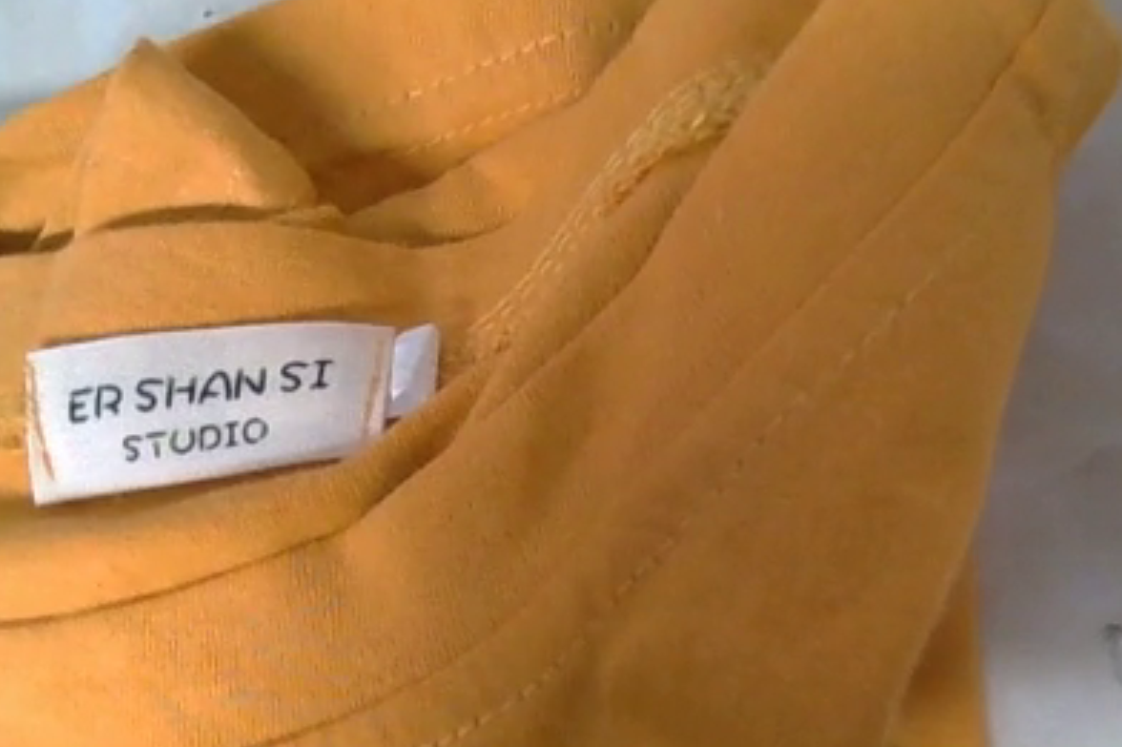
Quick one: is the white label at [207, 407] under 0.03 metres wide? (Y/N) Y
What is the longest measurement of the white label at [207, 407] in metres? 0.044
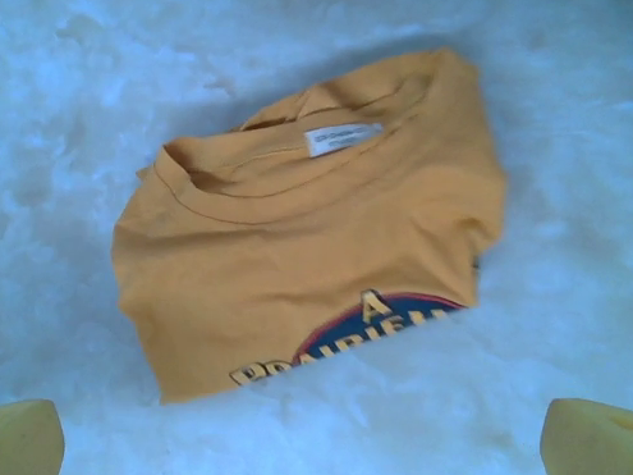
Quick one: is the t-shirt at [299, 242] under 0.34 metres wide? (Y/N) Y
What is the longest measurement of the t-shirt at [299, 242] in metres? 0.231
